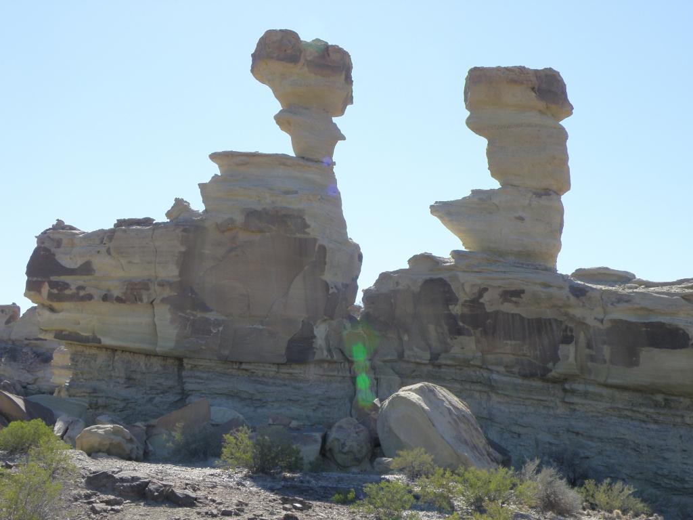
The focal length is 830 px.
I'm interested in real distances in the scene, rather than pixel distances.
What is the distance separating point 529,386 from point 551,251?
3451 millimetres

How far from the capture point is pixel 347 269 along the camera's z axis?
62.2 feet

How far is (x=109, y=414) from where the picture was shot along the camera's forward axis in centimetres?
1702

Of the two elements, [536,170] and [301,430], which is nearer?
[301,430]

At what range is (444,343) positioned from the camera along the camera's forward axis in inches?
714

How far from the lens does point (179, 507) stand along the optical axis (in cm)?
934

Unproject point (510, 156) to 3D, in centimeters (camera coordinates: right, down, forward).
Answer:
(389, -245, 1956)

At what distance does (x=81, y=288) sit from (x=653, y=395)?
40.3ft

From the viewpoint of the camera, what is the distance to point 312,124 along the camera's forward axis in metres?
19.9

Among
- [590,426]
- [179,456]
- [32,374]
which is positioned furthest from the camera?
[32,374]

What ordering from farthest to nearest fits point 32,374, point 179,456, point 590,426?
point 32,374 > point 590,426 > point 179,456

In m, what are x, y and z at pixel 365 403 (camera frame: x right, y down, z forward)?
(0.38, 2.93, 16.80)

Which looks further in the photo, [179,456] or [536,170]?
[536,170]

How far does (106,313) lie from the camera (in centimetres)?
1798

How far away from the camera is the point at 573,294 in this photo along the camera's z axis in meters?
17.4

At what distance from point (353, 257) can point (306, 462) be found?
21.8 ft

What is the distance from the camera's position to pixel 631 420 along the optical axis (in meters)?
16.8

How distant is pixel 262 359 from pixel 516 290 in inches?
223

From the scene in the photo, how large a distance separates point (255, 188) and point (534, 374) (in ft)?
23.7

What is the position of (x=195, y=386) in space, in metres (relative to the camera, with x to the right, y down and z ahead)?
(-3.27, 2.72, 17.81)

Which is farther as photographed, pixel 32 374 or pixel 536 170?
pixel 32 374

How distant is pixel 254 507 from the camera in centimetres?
959

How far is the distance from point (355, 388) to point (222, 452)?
5928 mm
